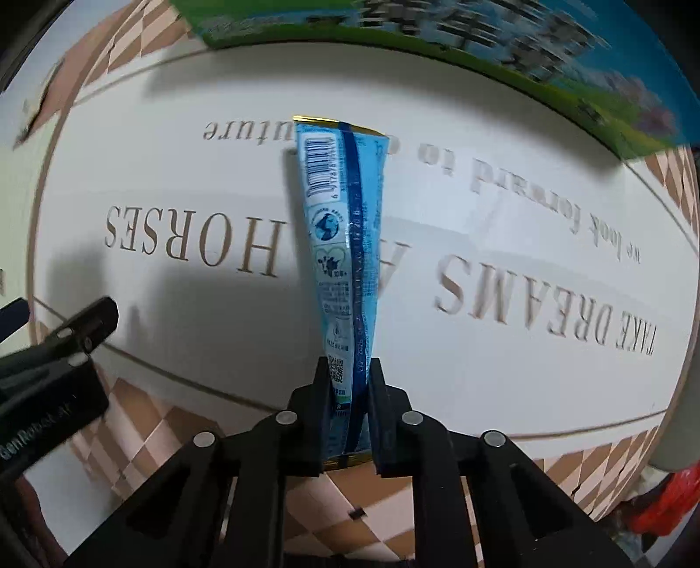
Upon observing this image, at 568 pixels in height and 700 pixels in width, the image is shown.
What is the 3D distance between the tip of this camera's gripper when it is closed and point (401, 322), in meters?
0.04

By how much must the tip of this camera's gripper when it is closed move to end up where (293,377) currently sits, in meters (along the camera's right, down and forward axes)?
(-0.031, 0.008, 0.013)

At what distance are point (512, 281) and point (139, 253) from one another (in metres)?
0.23

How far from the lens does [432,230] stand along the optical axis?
0.13m

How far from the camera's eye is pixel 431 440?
6.7 cm

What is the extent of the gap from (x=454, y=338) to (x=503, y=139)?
0.406 ft

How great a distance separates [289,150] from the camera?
0.13 m

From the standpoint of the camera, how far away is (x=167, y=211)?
0.443 feet

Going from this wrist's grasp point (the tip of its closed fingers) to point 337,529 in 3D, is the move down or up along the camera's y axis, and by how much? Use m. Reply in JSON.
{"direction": "down", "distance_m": 0.146}

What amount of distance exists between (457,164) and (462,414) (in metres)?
0.14

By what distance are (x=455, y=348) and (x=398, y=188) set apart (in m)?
0.09

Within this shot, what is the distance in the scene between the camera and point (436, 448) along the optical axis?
6.3 centimetres

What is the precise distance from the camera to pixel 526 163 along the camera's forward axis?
12.3 cm

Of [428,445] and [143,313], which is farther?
[143,313]

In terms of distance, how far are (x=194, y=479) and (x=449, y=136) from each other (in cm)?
18.3

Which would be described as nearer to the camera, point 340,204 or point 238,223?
point 340,204

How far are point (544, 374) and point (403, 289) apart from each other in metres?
0.12

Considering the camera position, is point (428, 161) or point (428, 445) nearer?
point (428, 445)

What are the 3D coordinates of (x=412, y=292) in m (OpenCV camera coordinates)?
(0.033, -0.002, 0.136)

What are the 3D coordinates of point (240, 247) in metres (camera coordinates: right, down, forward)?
(-0.058, -0.026, 0.136)

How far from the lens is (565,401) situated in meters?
0.14

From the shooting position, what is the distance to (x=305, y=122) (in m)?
0.09

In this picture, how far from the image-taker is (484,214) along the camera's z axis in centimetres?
12.9

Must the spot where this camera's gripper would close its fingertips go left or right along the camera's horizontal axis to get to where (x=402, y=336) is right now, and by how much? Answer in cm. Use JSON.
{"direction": "right", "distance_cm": 2.8}

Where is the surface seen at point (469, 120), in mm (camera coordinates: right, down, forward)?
(71, -103, 122)

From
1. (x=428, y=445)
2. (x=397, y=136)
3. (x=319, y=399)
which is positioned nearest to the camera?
(x=428, y=445)

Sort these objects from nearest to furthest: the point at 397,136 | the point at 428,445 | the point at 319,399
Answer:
the point at 428,445, the point at 319,399, the point at 397,136
